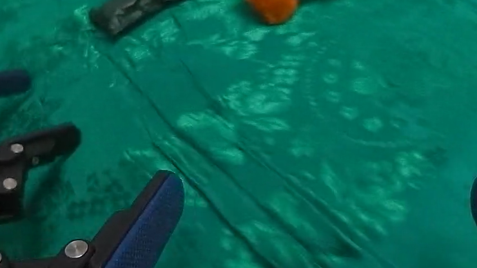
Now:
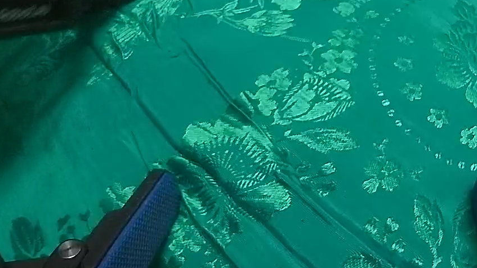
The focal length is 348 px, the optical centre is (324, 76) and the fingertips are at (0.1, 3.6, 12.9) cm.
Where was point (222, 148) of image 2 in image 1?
[202, 130]
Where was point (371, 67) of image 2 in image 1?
[307, 80]
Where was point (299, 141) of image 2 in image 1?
[253, 125]
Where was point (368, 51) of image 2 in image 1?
[307, 70]
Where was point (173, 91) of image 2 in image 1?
[172, 93]
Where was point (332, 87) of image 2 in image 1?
[278, 93]
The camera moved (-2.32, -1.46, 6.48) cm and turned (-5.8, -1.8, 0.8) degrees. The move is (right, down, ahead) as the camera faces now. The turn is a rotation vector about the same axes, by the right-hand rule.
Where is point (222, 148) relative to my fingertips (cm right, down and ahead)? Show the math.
Same point in image 1: (202, 130)
Lens distortion: small
Without the rotation = (202, 130) rotated by (5.8, 1.8, -0.8) degrees = (216, 96)
Disparity in y = 96 − 148 = -52 px
Pixels from centre = 96 − 76 = 20 px
Depth = (focal length × move down − pixels from centre × move ahead) ÷ disparity = (348 × (-1.46) − 20 × 6.48) ÷ (-52) = (-508.08 − 129.6) ÷ (-52) = -637.68 ÷ (-52) = 12.3 cm
Right of the camera ≈ -3.8 cm
Down from the camera ≈ 2.7 cm
Offset = (right, down, depth) − fingertips = (-3.8, 2.7, 12.3) − (0.1, 3.6, 12.9) = (-3.9, -0.9, -0.6) cm
If I closed now, would that point be between the fingertips? maybe
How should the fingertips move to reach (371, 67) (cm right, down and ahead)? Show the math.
Same point in image 1: (307, 80)
Lens distortion: small
Without the rotation = (307, 80) rotated by (5.8, 1.8, -0.8) degrees = (318, 45)
Disparity in x = 318 − 371 = -53 px
Pixels from centre = 318 − 324 = -6 px
Depth = (focal length × move right − pixels from centre × move ahead) ÷ disparity = (348 × (-2.32) − (-6) × 6.48) ÷ (-53) = (-807.36 − (-38.88)) ÷ (-53) = -768.48 ÷ (-53) = 14.5 cm
Right of the camera = (x − centre x) × depth ÷ focal length = (371 − 324) × 14.5 ÷ 348 = 2.0 cm
Down from the camera = (y − centre y) × depth ÷ focal length = (67 − 76) × 14.5 ÷ 348 = -0.4 cm
Offset = (right, down, depth) − fingertips = (2.0, -0.4, 14.5) − (0.1, 3.6, 12.9) = (1.9, -4.0, 1.6) cm
If I closed now, would that point be between the fingertips? no
